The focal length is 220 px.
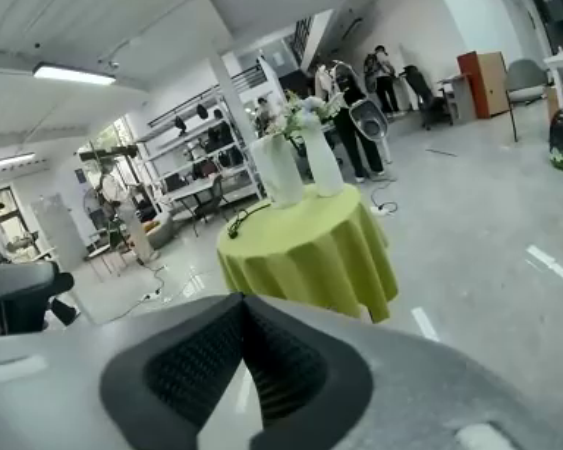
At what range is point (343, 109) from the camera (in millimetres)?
2143

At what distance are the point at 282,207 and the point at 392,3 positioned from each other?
4.713 meters

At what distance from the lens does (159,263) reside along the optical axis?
2.516 meters

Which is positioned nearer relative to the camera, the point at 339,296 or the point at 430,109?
the point at 339,296

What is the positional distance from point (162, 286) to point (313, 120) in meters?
2.071

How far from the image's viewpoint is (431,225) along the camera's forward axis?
136.1 centimetres

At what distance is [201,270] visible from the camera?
2.014 metres

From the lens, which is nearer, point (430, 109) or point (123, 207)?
point (123, 207)

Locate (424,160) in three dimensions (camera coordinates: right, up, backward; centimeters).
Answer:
(165.1, 67.5, -228.9)

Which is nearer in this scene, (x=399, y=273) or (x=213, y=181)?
(x=399, y=273)

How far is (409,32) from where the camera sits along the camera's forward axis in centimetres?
280.0

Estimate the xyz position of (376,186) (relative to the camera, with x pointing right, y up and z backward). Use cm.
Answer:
(98.9, 37.3, -223.3)

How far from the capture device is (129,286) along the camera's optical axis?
2171mm

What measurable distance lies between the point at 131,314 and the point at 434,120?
197.92 inches

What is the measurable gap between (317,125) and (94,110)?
4.718m

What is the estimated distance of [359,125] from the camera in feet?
6.577

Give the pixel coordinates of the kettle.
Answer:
(277, 170)

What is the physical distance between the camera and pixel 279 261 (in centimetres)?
52.8
